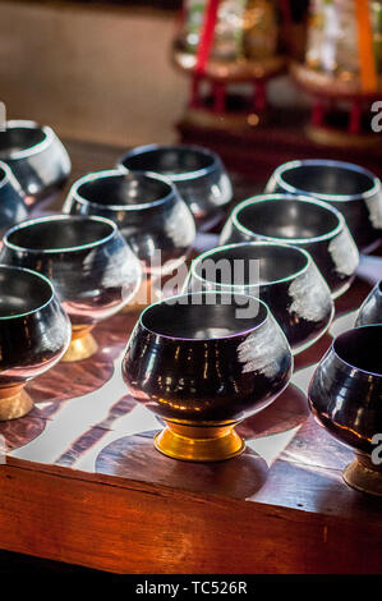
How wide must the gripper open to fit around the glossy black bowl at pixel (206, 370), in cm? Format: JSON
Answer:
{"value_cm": 14.6}
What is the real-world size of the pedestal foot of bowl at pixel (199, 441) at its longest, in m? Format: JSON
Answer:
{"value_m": 0.077}
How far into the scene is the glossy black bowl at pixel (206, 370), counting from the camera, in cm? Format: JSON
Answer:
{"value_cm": 128.4}
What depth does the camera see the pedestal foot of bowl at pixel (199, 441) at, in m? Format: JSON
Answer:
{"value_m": 1.328}
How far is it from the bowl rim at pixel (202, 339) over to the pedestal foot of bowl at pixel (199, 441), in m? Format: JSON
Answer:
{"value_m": 0.100}
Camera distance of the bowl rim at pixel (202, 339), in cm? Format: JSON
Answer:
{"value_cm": 128.0}
